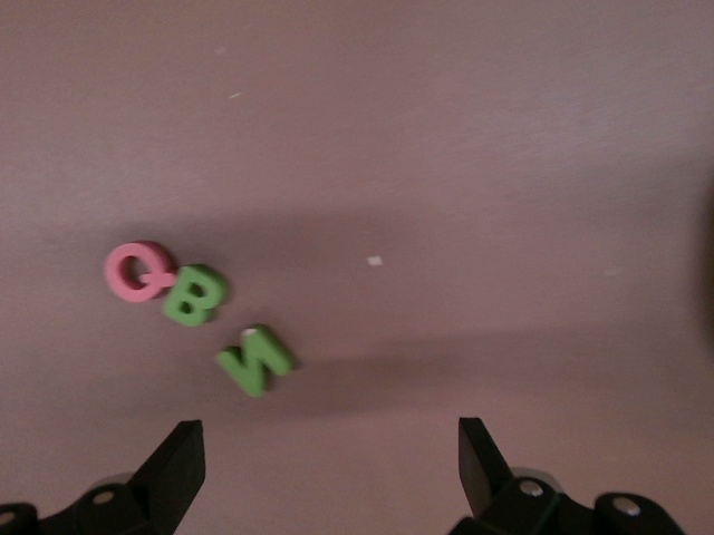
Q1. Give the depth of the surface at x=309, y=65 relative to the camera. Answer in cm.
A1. 20.8cm

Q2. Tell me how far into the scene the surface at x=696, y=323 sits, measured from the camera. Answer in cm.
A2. 21.6cm

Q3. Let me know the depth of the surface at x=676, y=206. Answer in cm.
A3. 20.6cm

